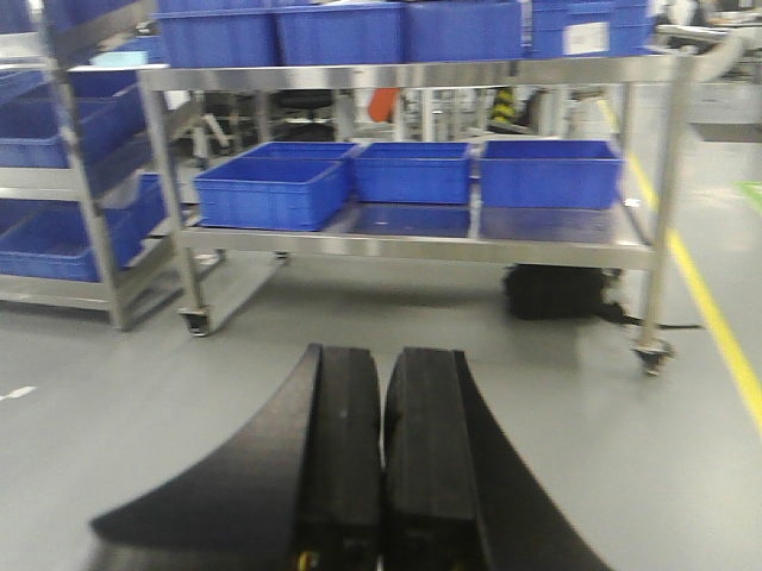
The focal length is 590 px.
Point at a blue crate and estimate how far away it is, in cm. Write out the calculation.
Position in the image: (525, 173)
Opposite edges: (481, 174), (619, 174)
Size in pixels = 619 - 481 = 138 px
Actual size: about 42.5 cm
Distance = focal length * actual size / size in pixels = 590 * 42.5 / 138 = 181.7 cm
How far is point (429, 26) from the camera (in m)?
1.623
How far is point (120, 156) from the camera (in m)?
2.079
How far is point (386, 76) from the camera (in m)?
1.570
